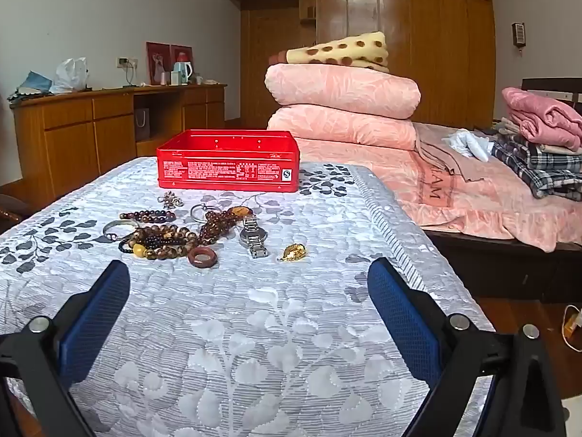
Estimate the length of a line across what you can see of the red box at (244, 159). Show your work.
Actual span ≈ 24.1 cm
Edge pixels: (157, 158), (298, 161)
Apparent span = √((298 − 157)² + (161 − 158)²) = 141 px
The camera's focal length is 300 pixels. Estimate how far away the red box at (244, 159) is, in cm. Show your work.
Depth = focal length × actual span / apparent span = 300 × 24.1 / 141 = 51.3 cm
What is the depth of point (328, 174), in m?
0.59
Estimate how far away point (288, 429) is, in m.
0.12
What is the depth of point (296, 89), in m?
1.18
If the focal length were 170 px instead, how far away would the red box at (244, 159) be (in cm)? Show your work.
Depth = focal length × actual span / apparent span = 170 × 24.1 / 141 = 29.1 cm
